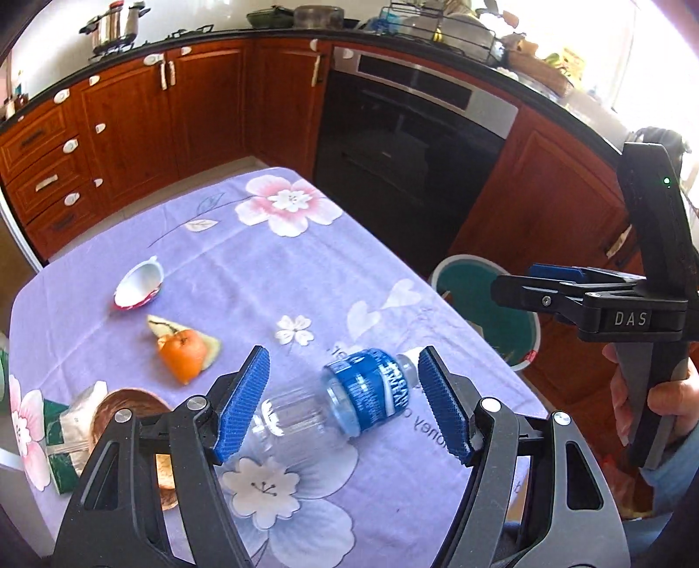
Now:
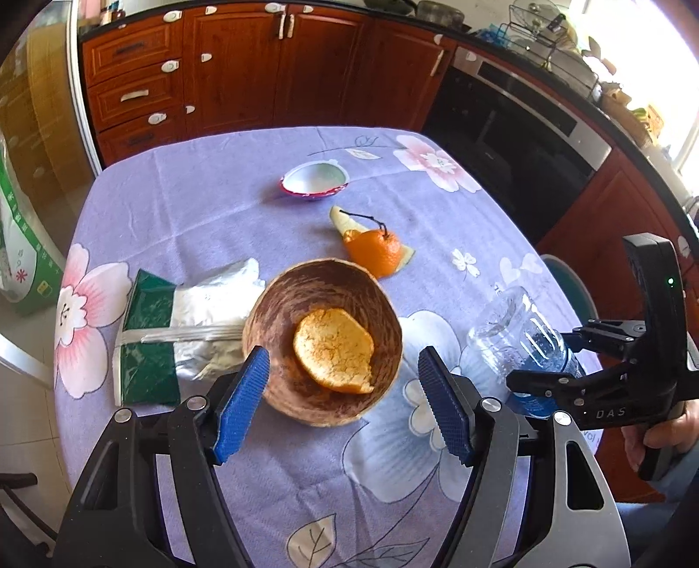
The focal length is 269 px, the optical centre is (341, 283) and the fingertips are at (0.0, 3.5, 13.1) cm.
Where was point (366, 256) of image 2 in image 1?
[172, 363]
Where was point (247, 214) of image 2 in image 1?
[99, 333]
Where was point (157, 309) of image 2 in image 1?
[55, 430]
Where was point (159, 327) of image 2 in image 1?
[59, 443]
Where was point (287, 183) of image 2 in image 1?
[118, 298]
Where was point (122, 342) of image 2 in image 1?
[48, 453]
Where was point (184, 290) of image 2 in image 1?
[64, 415]
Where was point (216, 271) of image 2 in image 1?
[79, 396]
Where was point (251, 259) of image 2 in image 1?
[98, 381]
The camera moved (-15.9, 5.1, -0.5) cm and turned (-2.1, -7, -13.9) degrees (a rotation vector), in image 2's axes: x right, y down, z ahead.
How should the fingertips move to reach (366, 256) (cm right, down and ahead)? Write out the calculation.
Same point in image 1: (172, 363)
Lens distortion: too large to triangulate
Depth by eye ≈ 22.0 cm
Right of the camera = (x - centre x) × depth / focal length = (366 - 341) × 22.0 / 269 = 2.0 cm
Down from the camera = (y - centre y) × depth / focal length = (256 - 283) × 22.0 / 269 = -2.2 cm
Offset = (right, down, depth) - fingertips = (2.0, -2.2, 22.0) - (0.0, 3.5, 13.1) = (2.0, -5.7, 8.9) cm
Is that point where the fingertips would close? no
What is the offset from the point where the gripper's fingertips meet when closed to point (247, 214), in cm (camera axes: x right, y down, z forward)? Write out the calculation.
Same point in image 1: (99, 333)
Lens distortion: too large to triangulate
Depth by eye ≈ 24.4 cm
Right of the camera ≈ -9.2 cm
Down from the camera ≈ -6.7 cm
Offset = (right, down, depth) - fingertips = (-9.2, -6.7, 24.4) - (0.0, 3.5, 13.1) = (-9.2, -10.2, 11.3) cm
Is that point where the fingertips would close? no
